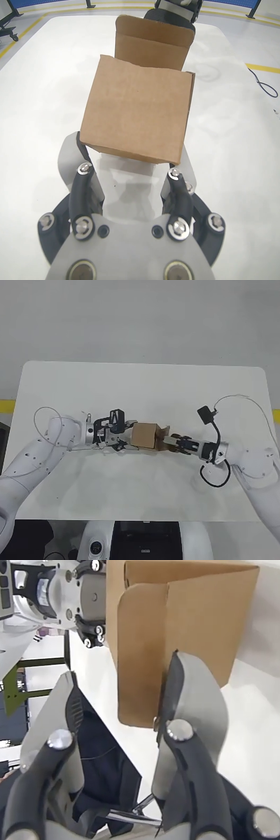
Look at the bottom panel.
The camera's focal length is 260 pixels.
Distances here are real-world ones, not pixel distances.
Q1. Measure the straight-line distance from the point at (139,761) to the point at (117,750).
A1. 365 millimeters

Q2. Measure the straight-line distance from the point at (206,751) to the point at (138,685).
A2. 58 millimeters

Q3. Measure the straight-line distance from the point at (78,739) to the point at (2,603).
A3. 605 millimeters

Q4. Tell me whether the point at (139,761) is closer to the camera than the point at (206,751).
A4. No

Q5. how far away is the point at (138,685) from the camera in this shot
A5. 131 millimeters

Q6. Range to the point at (169,607)?
A6. 119 millimeters

Q7. 2000 millimeters — is the point at (78,739) closer than that to the camera?
A7. Yes

